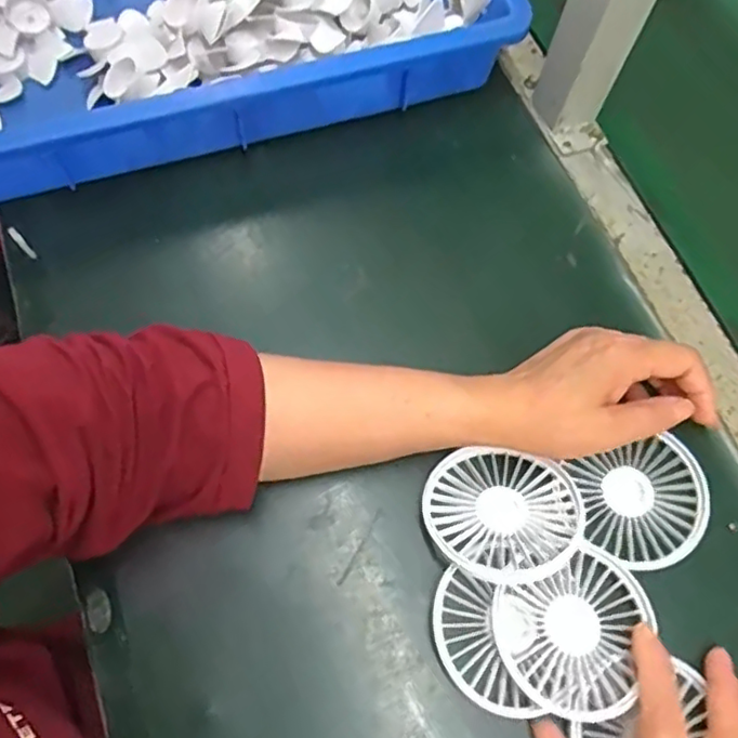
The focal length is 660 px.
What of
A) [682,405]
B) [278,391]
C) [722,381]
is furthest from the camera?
[722,381]

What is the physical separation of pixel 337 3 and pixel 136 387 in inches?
13.23

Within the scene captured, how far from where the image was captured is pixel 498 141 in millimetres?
499

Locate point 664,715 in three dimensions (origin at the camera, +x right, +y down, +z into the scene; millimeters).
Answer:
(143, 168, 330)

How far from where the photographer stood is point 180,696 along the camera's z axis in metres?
0.360

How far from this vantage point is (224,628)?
37.3 centimetres

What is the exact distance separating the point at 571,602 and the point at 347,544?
0.421ft

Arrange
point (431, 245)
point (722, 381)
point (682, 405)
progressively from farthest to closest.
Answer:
point (431, 245) > point (722, 381) > point (682, 405)

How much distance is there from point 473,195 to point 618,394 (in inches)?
7.53

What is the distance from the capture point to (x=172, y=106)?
1.365 ft

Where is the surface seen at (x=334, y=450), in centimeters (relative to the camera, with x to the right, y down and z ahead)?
(-1.9, 4.5, 37.0)

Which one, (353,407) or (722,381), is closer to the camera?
(353,407)

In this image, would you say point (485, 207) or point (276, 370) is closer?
point (276, 370)

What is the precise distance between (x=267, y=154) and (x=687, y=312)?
0.317m

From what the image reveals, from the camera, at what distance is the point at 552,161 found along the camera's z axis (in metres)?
0.492

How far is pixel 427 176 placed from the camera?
0.491 metres

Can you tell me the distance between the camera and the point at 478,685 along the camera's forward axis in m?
0.362

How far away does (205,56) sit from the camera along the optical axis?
1.494 feet

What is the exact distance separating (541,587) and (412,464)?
99 millimetres

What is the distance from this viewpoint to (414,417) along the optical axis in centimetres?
36.7

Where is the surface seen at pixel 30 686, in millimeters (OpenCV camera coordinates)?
(-149, 139, 296)

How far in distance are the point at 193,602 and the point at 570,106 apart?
1.369 ft

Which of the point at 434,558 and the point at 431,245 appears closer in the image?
the point at 434,558
